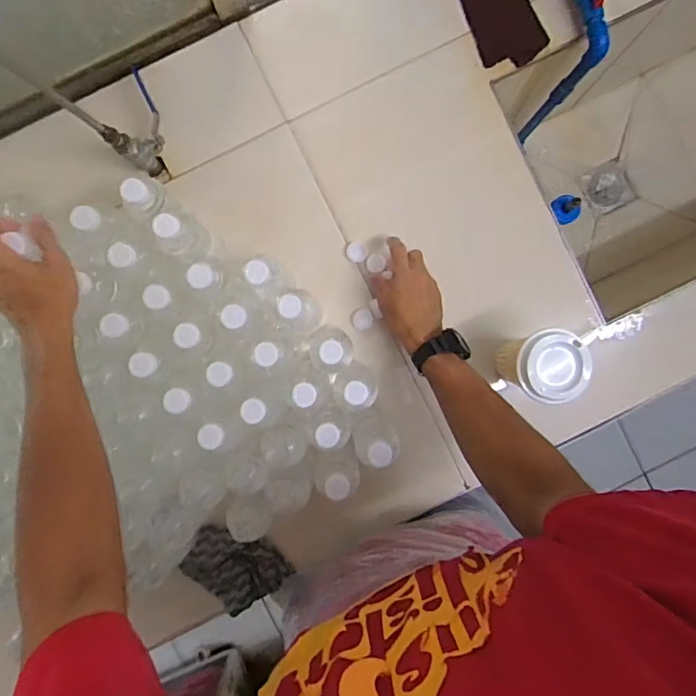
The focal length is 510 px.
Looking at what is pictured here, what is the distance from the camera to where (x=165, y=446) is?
589 millimetres

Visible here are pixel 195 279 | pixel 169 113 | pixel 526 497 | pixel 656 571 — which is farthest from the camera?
pixel 169 113

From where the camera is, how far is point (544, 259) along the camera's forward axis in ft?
2.464

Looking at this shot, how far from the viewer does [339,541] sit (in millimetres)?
735

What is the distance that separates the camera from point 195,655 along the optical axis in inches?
61.36

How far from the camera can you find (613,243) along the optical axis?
123.9cm

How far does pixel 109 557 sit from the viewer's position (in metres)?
0.404

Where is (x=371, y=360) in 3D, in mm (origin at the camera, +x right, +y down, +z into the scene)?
(34, 18, 730)

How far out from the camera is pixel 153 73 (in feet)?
2.298

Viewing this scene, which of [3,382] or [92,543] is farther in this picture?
[3,382]

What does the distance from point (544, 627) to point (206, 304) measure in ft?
1.599

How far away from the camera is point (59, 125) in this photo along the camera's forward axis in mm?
840

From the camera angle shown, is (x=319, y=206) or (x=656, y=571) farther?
(x=319, y=206)

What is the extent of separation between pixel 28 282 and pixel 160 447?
0.734ft

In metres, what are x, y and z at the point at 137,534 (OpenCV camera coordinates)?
(-0.249, 0.221, 0.599)

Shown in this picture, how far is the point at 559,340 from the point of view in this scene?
0.600 m

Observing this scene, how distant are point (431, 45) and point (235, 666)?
1.604 meters

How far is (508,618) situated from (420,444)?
419mm

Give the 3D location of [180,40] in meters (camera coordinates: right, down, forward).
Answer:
(-0.240, -0.442, 0.726)

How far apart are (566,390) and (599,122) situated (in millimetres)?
808

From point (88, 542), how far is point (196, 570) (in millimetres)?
369

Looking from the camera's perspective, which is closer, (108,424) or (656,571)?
(656,571)

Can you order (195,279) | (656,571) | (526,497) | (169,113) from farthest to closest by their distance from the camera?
(169,113) > (195,279) > (526,497) > (656,571)
